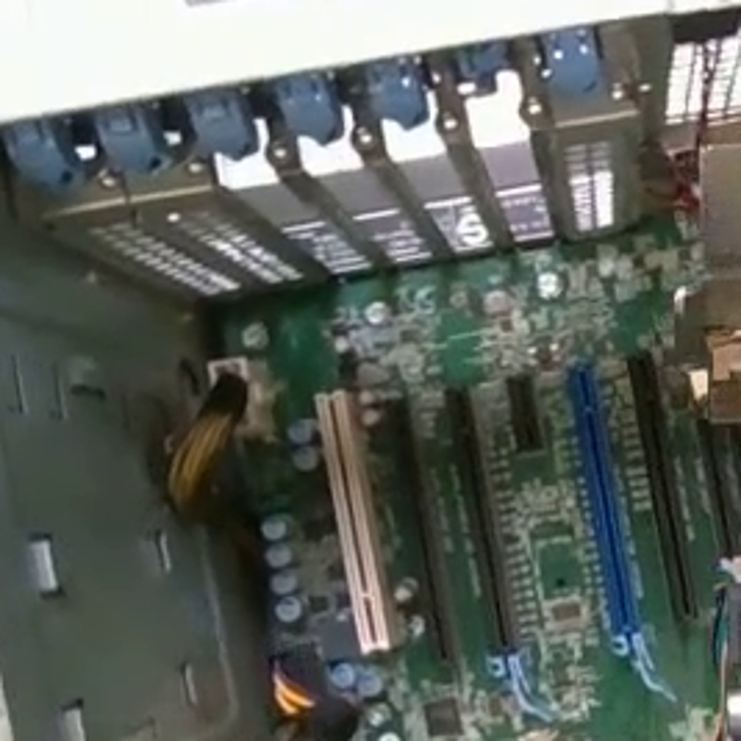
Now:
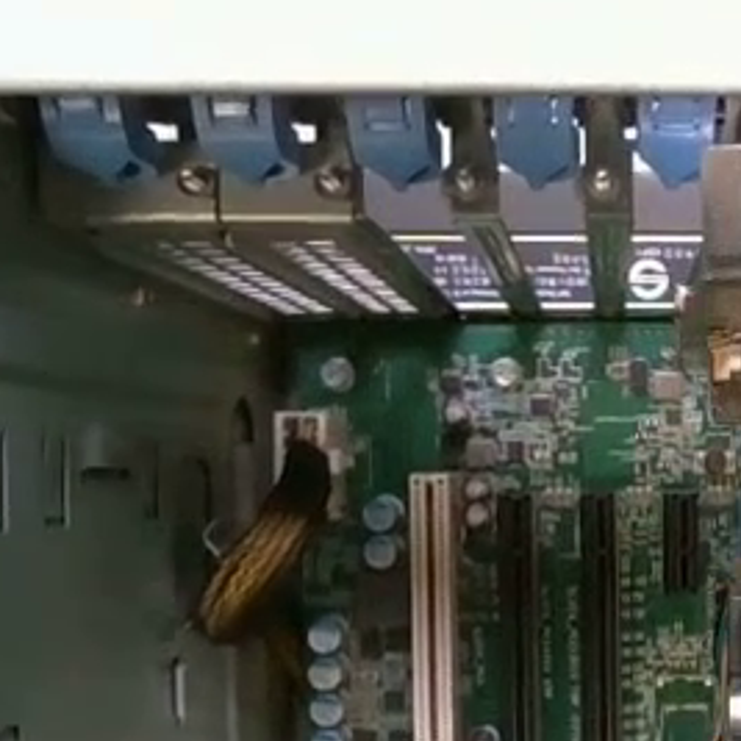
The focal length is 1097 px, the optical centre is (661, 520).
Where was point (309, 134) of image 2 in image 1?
[176, 138]
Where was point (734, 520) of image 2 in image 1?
[565, 395]
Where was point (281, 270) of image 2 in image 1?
[187, 245]
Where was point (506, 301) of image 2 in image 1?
[369, 262]
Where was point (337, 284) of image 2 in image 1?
[231, 255]
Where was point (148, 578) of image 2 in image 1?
[129, 469]
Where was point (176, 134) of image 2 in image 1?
[93, 152]
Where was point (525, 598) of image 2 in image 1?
[417, 475]
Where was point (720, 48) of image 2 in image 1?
[381, 34]
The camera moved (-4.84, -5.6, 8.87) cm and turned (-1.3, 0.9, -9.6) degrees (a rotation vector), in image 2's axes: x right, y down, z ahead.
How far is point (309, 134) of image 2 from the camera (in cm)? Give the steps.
Match in image 1: (176, 138)
Lens distortion: small
With the camera's turn undone = (176, 138) rotated by (1.3, -0.9, 9.6) degrees = (225, 29)
Parallax in y = 29 − 134 = -105 px
Pixels from centre = 29 − 520 = -491 px
Depth = (focal length × move down − pixels from centre × move ahead) / parallax = (1097 × (-5.6) − (-491) × 8.87) / (-105) = (-6143.2 − (-4355.17)) / (-105) = -1788.03 / (-105) = 17.0 cm
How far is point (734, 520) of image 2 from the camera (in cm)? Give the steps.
Match in image 1: (565, 395)
Lens distortion: small
With the camera's turn undone = (565, 395) rotated by (1.3, -0.9, 9.6) degrees = (572, 354)
Parallax in y = 354 − 520 = -166 px
Pixels from centre = 354 − 520 = -166 px
Depth = (focal length × move down − pixels from centre × move ahead) / parallax = (1097 × (-5.6) − (-166) × 8.87) / (-166) = (-6143.2 − (-1472.42)) / (-166) = -4670.78 / (-166) = 28.1 cm
